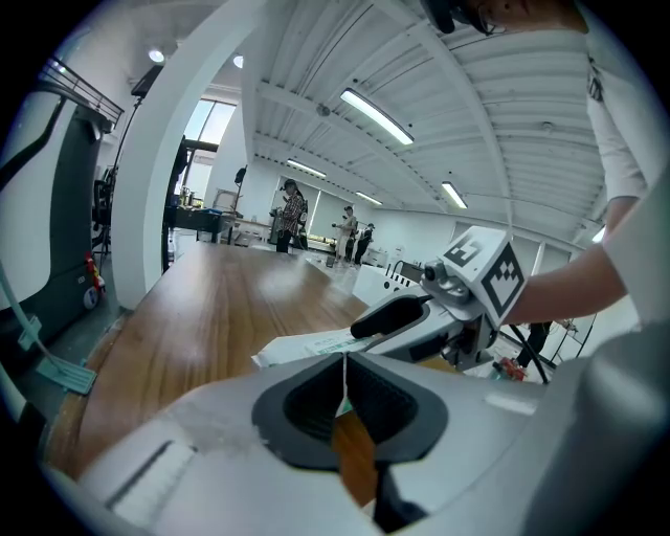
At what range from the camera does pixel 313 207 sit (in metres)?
5.275

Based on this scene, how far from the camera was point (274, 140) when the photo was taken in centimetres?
317.2

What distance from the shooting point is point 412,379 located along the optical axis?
0.068m

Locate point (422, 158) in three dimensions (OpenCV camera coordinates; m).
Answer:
(1.610, -2.189, 2.457)

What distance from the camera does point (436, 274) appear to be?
162 millimetres

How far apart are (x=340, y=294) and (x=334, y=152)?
4.098 meters

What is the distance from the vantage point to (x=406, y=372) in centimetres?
7.4

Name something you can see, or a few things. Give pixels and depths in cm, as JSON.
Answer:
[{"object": "pack", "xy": [309, 343], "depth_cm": 19.8}]

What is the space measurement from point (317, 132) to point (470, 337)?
3929 mm

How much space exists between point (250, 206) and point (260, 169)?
135.4cm

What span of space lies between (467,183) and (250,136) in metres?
5.034

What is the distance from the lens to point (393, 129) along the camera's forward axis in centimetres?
163.1

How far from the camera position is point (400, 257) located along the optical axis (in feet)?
15.942

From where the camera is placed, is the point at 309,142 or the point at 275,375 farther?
the point at 309,142

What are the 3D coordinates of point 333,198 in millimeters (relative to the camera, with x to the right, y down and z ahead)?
(-204, -2625, 5343)

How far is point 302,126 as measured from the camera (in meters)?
2.512

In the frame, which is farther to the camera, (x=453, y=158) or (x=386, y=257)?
(x=386, y=257)

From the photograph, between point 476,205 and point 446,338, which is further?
point 476,205
